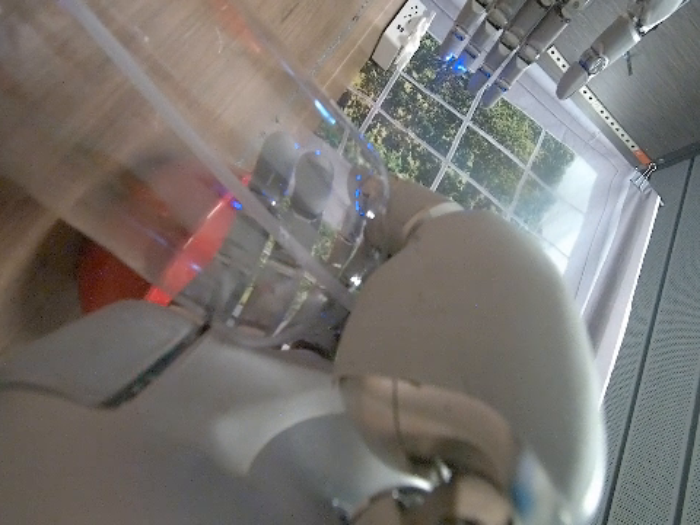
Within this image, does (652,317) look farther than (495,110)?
Yes

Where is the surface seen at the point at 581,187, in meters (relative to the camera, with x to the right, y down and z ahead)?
(0.617, -0.184, 0.861)

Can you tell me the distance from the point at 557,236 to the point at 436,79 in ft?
1.543

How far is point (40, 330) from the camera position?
0.202 metres

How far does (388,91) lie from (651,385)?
1465mm

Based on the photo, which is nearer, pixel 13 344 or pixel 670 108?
pixel 13 344

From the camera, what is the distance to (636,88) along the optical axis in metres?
1.614

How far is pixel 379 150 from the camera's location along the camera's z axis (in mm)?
716

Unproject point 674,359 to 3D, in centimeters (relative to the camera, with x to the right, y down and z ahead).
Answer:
(128.6, 35.6, 124.7)

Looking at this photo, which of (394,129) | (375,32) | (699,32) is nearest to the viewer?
(375,32)

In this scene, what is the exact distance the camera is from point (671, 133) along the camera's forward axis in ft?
5.526

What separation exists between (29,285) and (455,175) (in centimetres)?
74.5

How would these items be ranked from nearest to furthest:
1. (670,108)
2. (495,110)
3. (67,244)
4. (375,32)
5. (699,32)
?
(67,244), (375,32), (495,110), (699,32), (670,108)

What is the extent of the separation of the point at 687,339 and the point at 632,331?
0.624 feet

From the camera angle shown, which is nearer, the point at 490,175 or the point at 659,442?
the point at 490,175

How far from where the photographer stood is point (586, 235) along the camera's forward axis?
2.749 ft

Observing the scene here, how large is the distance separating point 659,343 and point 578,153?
1002 millimetres

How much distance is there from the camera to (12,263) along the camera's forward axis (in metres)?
0.150

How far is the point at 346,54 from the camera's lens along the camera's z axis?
0.518 metres

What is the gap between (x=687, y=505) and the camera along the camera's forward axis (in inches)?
39.02

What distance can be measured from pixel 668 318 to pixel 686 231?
456mm

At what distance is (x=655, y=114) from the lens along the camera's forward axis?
1.655 metres

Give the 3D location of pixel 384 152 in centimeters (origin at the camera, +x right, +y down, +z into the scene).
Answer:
(7.6, -22.1, 72.0)
